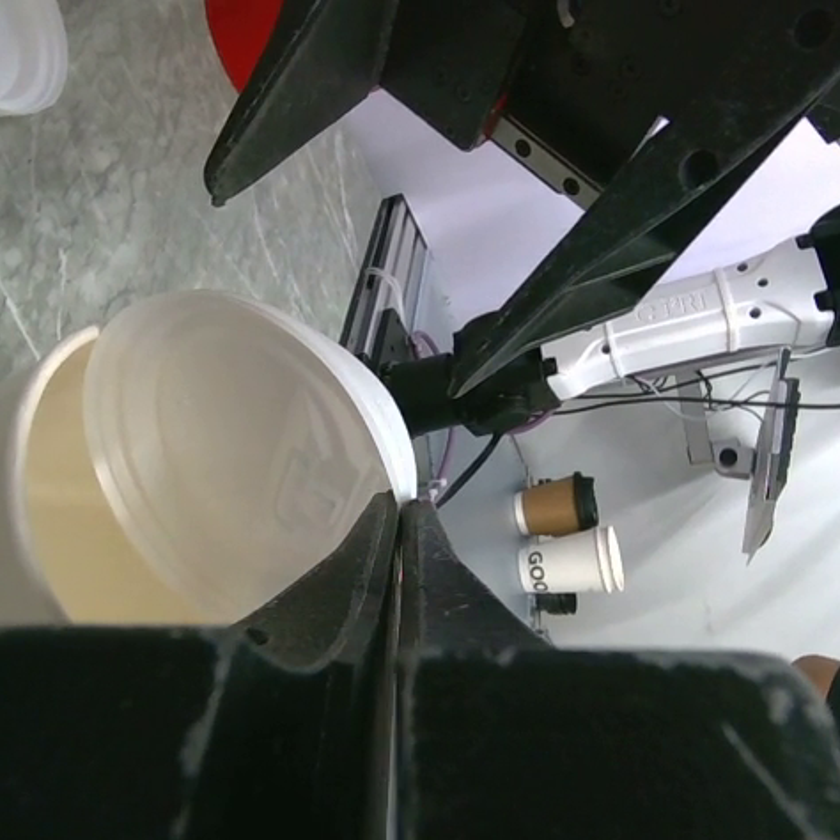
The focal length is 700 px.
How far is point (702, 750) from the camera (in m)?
0.031
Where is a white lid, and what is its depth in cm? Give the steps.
Location: (245, 438)
Opposite edges: (115, 513), (345, 349)
Apparent span = √((345 - 115)² + (513 - 349)²) = 282 px
Actual span ≈ 6.5 cm
Distance = focal length · actual span / apparent span = 700 · 6.5 / 282 = 16.1 cm
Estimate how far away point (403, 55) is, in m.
0.217
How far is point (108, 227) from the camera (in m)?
0.328
